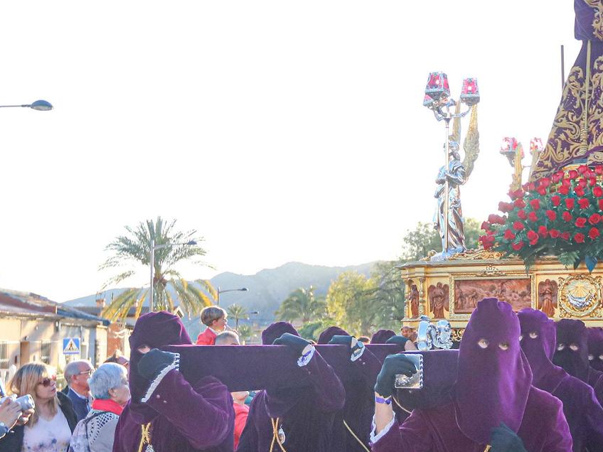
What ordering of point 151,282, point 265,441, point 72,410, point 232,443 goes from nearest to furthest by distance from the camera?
point 232,443 < point 265,441 < point 72,410 < point 151,282

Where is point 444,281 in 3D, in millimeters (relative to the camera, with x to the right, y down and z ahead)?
(1406, 541, 8533)

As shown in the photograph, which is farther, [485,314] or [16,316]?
[16,316]

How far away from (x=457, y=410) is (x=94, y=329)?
39.6 meters

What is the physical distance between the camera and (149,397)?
13.1ft

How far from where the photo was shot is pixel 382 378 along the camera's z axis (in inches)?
134

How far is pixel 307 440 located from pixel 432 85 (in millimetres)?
5587

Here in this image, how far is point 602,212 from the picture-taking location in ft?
25.3

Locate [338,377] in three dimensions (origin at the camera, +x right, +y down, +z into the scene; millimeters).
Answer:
(205, 839, 4851)

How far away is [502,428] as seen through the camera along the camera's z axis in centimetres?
325

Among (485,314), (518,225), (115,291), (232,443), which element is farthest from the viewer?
(115,291)

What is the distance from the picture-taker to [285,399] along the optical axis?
16.6ft

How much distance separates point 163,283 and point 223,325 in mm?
30327

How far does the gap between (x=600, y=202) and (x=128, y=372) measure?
462cm

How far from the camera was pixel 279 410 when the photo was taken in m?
5.06

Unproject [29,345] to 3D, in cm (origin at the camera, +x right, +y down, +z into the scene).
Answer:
(-1057, 482, 3704)

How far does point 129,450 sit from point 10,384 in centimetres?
318

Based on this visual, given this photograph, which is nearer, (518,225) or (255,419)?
(255,419)

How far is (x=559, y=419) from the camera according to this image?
3501mm

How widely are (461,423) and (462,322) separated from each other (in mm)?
5097

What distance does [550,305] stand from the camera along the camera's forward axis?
7994mm

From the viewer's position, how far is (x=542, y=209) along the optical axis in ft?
26.4
